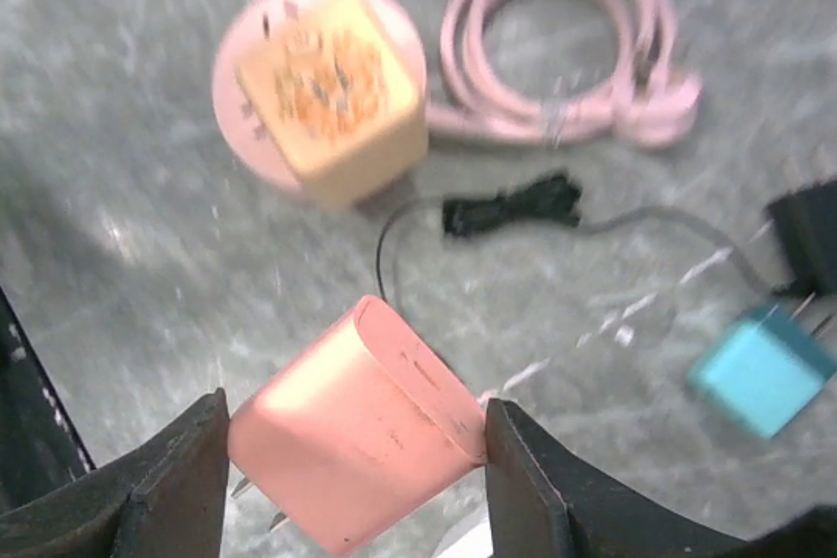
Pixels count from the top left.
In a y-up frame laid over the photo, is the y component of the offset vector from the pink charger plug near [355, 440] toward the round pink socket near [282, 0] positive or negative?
positive

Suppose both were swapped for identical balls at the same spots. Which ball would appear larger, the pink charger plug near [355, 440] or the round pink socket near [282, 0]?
the pink charger plug

